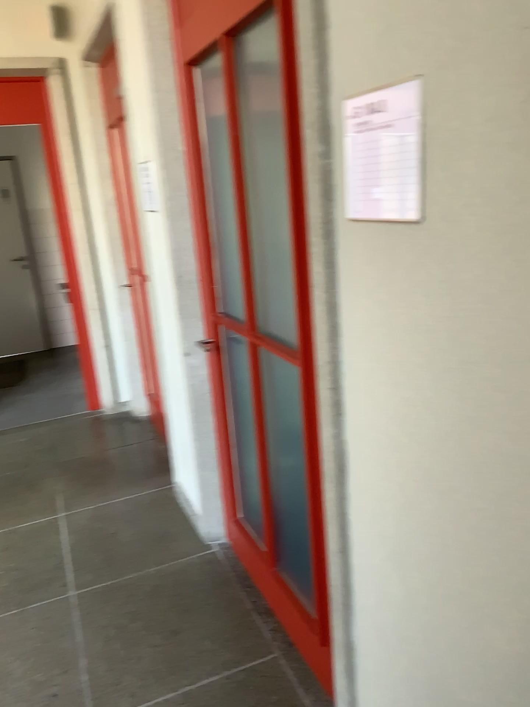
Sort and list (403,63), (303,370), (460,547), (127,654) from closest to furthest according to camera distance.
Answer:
(403,63) < (460,547) < (303,370) < (127,654)

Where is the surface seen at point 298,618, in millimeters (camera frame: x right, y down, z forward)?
(119, 947, 2031)

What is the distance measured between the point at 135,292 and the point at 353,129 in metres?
3.25

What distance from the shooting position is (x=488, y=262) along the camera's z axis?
0.81 meters

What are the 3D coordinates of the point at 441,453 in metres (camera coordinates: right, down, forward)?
(0.30, 0.18, 0.98)

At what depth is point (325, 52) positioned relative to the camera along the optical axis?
107 cm

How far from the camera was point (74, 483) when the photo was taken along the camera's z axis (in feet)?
11.0

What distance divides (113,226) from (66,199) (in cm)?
40

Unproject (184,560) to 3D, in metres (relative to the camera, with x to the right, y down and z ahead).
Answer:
(-0.35, 0.94, 2.57)

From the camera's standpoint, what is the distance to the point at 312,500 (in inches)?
67.2

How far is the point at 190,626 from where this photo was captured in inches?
85.7

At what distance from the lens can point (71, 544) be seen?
276cm

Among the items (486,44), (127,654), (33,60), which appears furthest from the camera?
(33,60)

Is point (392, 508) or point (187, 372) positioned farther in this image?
point (187, 372)

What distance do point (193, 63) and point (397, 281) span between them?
1.43 m

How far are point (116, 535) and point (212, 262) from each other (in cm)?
142

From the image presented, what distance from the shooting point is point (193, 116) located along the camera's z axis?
211cm

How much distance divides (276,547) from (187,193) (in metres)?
1.37

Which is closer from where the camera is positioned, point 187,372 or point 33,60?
point 187,372

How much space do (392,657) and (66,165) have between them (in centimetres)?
372

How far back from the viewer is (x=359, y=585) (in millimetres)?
1395

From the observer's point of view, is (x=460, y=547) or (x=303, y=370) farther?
(x=303, y=370)

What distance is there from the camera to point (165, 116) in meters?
2.39
